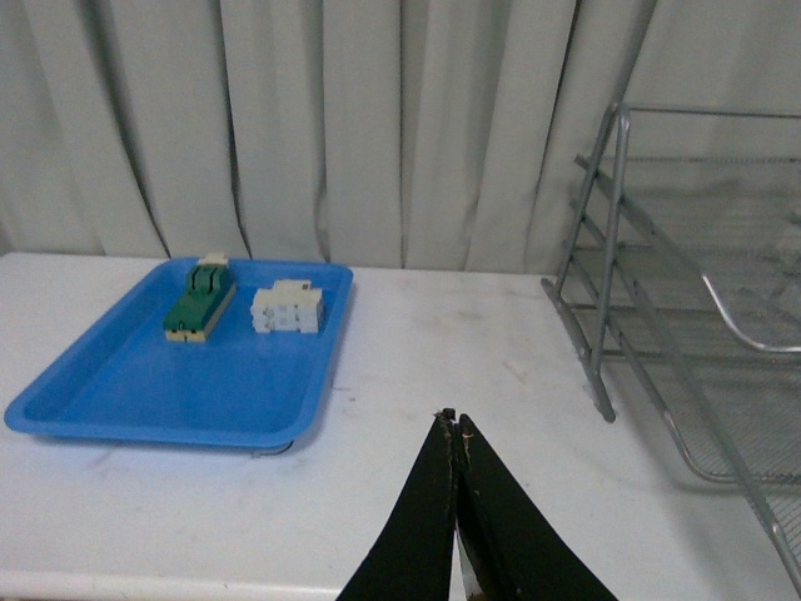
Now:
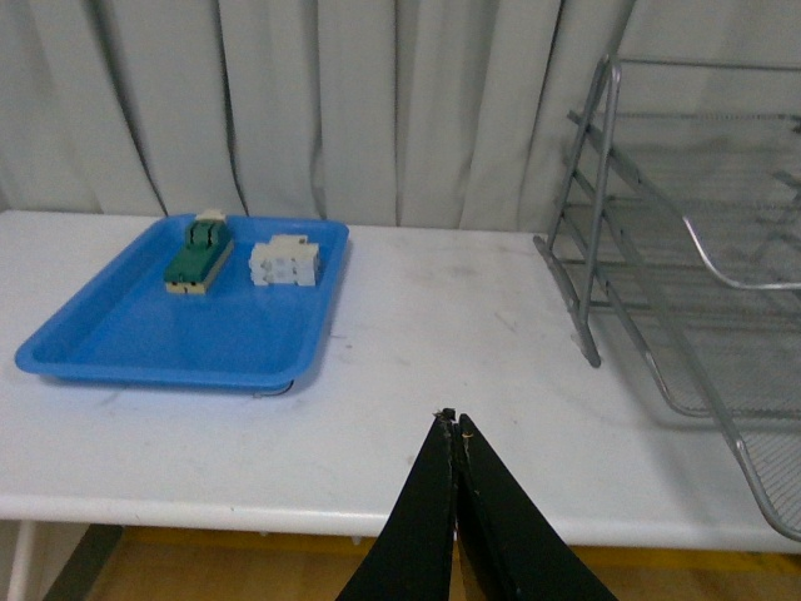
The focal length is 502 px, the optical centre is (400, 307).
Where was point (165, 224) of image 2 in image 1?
[167, 268]
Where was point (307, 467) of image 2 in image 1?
[307, 537]
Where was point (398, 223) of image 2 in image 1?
[404, 265]
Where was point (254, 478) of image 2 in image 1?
[251, 550]
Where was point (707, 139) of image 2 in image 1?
[717, 182]
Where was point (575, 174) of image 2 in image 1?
[583, 219]
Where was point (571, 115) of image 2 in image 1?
[578, 160]
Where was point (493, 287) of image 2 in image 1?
[501, 333]
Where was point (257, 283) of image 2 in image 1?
[258, 331]
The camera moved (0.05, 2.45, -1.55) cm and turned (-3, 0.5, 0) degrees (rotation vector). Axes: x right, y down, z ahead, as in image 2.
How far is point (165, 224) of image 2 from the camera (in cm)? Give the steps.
Same point in image 1: (167, 268)
Lens distortion: small
With the camera's turn undone = (167, 268) rotated by (3, -0.5, 0) degrees = (160, 241)
Disparity in y = 241 - 224 = 17 px
Pixels from centre = 241 - 307 = -66 px
Depth = (focal length * move down - pixels from centre * move ahead) / disparity = (502 * 2.45 - (-66) * (-1.55)) / 17 = (1229.9 - 102.3) / 17 = 1127.6 / 17 = 66.3 cm
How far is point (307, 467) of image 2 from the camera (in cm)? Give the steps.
Same point in image 1: (307, 537)
Lens distortion: small
With the camera's turn undone = (307, 537) rotated by (3, -0.5, 0) degrees = (305, 506)
Disparity in y = 506 - 467 = 39 px
Pixels from centre = 506 - 307 = 199 px
Depth = (focal length * move down - pixels from centre * move ahead) / disparity = (502 * 2.45 - 199 * (-1.55)) / 39 = (1229.9 - (-308.45)) / 39 = 1538.35 / 39 = 39.4 cm
